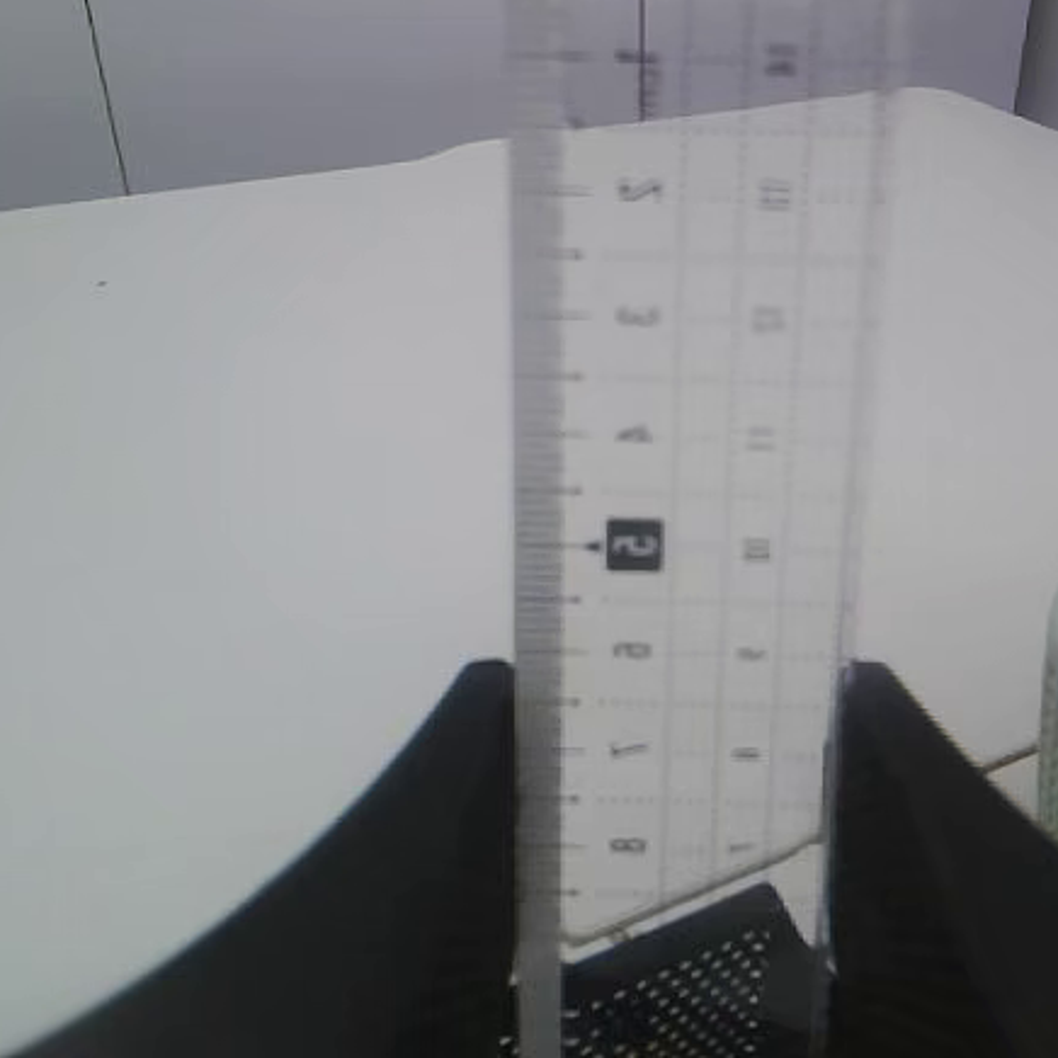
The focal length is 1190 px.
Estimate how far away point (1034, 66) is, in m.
1.146
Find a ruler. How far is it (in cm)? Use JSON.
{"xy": [704, 40], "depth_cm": 10.1}
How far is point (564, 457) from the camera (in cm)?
10.9
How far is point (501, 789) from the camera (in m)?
0.104
